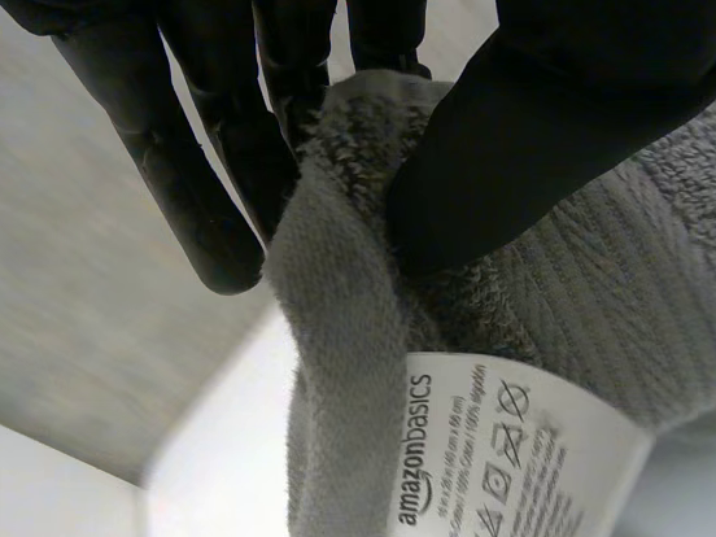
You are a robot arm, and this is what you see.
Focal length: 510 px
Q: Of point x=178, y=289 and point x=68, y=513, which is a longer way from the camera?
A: Comparing how far point x=178, y=289 and point x=68, y=513 are from the camera, the farther is point x=178, y=289.
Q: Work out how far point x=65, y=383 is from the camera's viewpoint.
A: In camera coordinates, point x=65, y=383 has a depth of 59.1 centimetres.
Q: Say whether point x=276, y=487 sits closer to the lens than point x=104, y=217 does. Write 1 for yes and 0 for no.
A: 1
